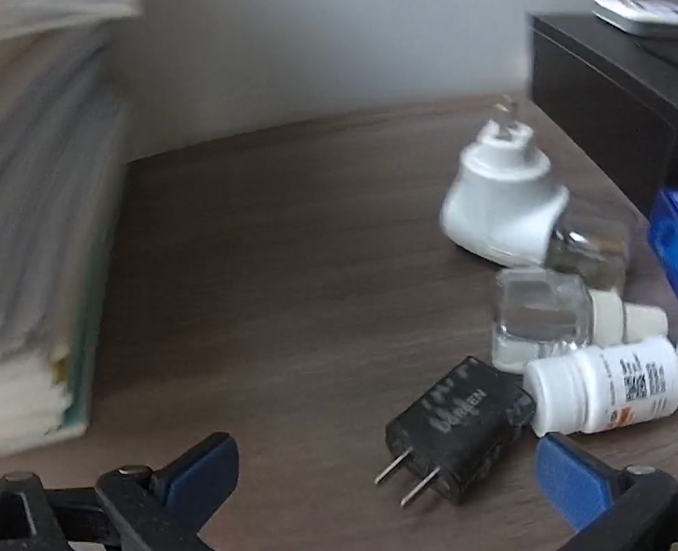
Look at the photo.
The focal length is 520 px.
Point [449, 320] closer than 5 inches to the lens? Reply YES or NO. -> NO
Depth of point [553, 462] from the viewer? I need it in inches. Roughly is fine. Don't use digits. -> Five inches
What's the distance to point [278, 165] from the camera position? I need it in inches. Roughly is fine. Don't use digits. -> Fifteen inches
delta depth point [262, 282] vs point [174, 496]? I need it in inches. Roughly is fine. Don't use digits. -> Seven inches
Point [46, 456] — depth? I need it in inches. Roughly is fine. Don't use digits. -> Eight inches
